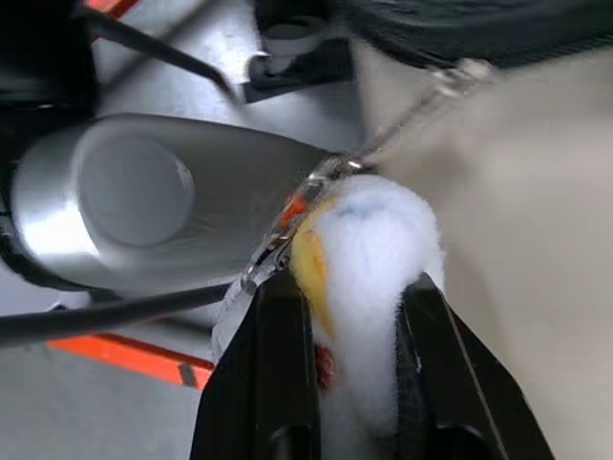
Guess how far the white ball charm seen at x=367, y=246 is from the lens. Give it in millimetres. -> 79 mm
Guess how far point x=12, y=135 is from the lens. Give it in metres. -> 0.244 m
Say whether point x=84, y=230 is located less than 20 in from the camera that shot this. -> Yes
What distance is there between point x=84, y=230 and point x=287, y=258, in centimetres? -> 17.3 cm
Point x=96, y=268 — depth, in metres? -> 0.242 m
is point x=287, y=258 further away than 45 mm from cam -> Yes
